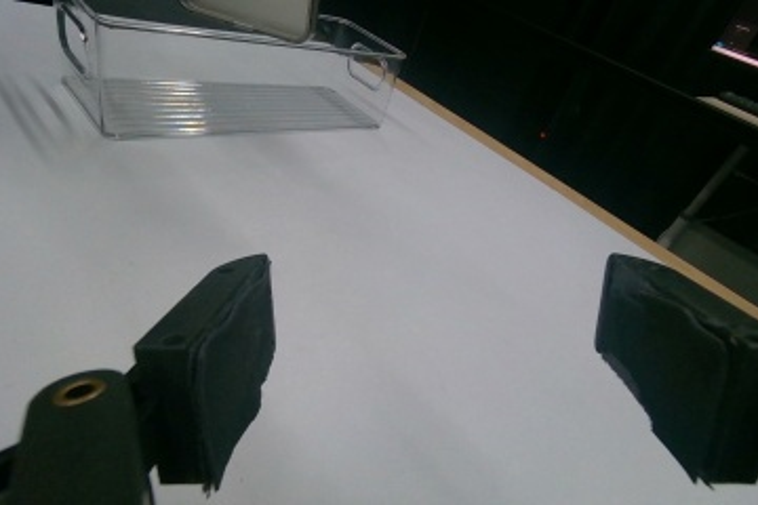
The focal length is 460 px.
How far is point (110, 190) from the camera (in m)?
0.254
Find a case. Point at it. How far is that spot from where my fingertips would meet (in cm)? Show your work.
Where the fingertips would meet: at (430, 287), depth ≈ 11.2 cm
Case: at (171, 74), depth ≈ 30.8 cm
Ahead = object depth − fingertip depth = 30.8 − 11.2 = 19.6 cm
Right of the fingertips ≈ -16.0 cm
Down from the fingertips ≈ -13.0 cm
Distance = √(ahead² + right² + down²) = √(19.6² + (-16.0)² + (-13.0)²) = 28.4 cm
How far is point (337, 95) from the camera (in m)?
0.465
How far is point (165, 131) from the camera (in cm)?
31.7
